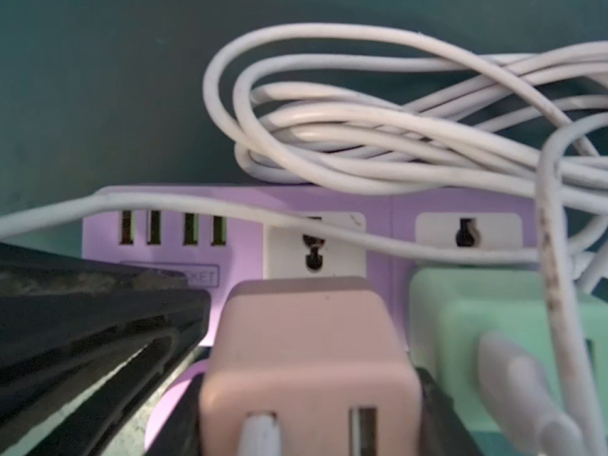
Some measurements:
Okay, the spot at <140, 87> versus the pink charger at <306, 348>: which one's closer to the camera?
The pink charger at <306, 348>.
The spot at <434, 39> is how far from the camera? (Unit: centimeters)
About 15.0 centimeters.
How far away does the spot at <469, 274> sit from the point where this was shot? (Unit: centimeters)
About 12.6 centimeters.
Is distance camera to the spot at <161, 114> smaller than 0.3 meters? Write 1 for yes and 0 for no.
1
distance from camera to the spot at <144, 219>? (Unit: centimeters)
About 14.7 centimeters.
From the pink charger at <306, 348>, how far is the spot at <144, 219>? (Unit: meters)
About 0.083 meters.
